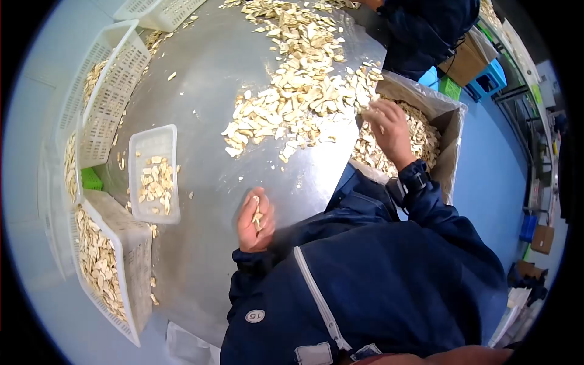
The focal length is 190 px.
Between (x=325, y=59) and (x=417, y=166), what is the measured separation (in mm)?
342

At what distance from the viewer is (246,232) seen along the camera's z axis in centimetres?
37.3

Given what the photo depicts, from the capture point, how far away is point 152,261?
44.2cm

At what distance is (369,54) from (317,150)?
32.7 cm

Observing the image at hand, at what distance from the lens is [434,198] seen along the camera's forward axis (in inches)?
11.57

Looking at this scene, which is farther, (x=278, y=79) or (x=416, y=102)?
(x=416, y=102)

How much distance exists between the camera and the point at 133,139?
16.38 inches

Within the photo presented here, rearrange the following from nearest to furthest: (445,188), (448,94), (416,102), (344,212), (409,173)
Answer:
(409,173), (344,212), (445,188), (416,102), (448,94)

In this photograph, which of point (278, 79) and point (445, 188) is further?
point (445, 188)

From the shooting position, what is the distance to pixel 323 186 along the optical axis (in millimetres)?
422

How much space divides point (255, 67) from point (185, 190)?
1.217ft

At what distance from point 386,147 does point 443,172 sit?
40.9 cm

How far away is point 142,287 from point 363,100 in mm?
854

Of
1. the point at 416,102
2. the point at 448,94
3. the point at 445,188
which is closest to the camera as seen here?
the point at 445,188

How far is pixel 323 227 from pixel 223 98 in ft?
1.297

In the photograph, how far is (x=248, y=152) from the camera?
43.0 cm

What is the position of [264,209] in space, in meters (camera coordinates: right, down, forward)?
(-0.046, 0.067, 0.368)

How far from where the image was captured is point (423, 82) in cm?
61.9

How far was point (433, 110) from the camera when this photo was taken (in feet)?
1.719

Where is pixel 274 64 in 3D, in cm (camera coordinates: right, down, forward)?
(-3.3, -28.7, 42.2)

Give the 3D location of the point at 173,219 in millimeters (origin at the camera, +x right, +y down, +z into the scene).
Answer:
(-309, 116, 432)

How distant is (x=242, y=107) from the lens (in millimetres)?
426
